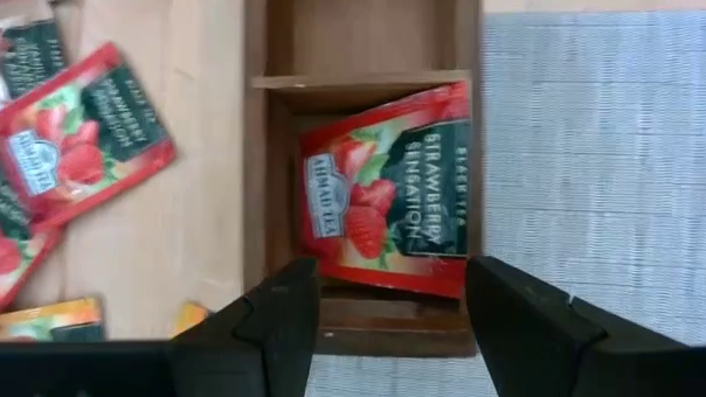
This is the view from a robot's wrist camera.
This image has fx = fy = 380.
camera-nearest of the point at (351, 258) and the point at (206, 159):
point at (351, 258)
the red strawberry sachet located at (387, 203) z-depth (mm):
125
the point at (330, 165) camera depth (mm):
134
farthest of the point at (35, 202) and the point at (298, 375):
point at (35, 202)
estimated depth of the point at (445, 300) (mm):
120
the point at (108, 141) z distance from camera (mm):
178
